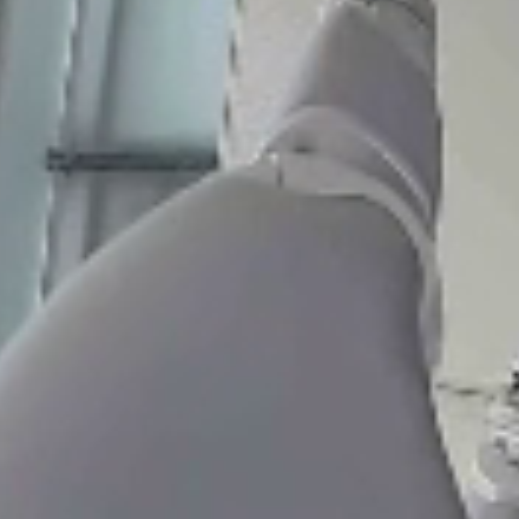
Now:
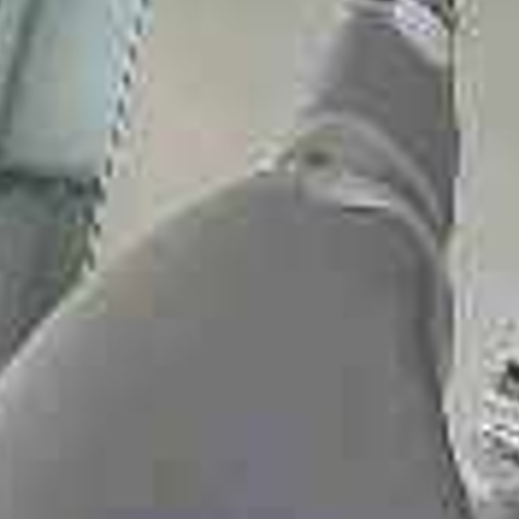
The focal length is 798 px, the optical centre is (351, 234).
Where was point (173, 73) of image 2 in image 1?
[284, 24]
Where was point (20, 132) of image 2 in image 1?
[125, 113]
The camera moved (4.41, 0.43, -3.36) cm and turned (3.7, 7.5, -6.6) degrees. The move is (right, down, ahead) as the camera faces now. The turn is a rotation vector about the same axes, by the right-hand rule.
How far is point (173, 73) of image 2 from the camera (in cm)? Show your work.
In image 1: (284, 24)
Lens distortion: too large to triangulate
Depth ≈ 121.6 cm
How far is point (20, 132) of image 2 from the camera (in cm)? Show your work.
In image 1: (125, 113)
Lens distortion: too large to triangulate
Depth ≈ 189.7 cm
